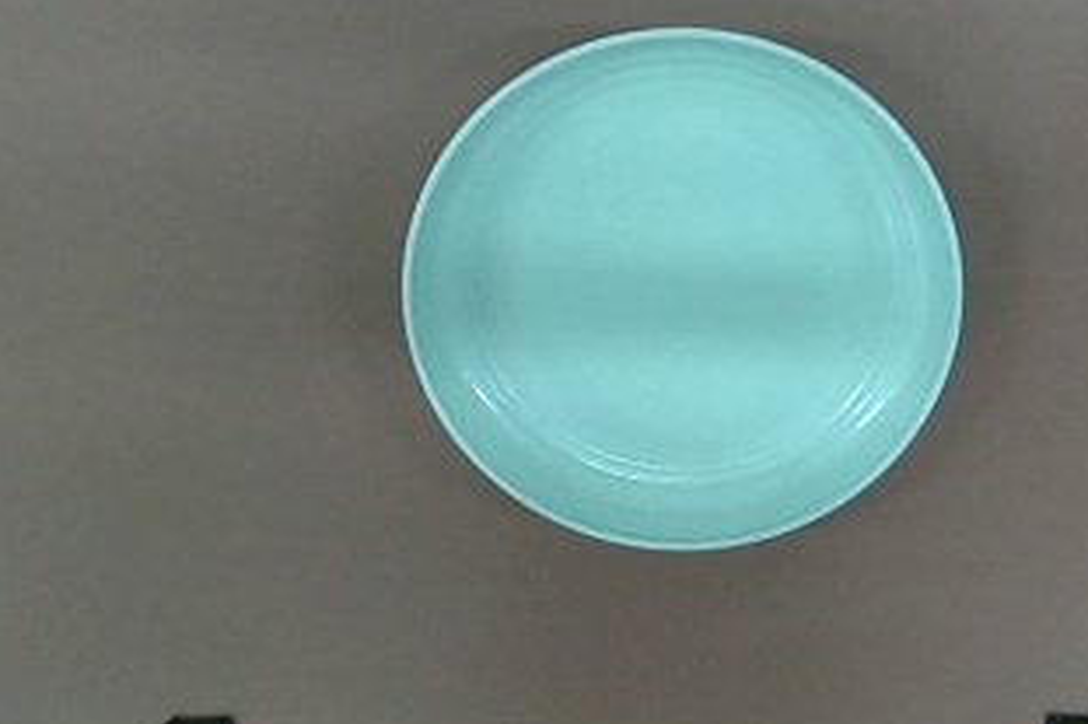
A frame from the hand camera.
Tell me if the green plate would slide into a 10 cm opening without touching the sides.
Answer:
no
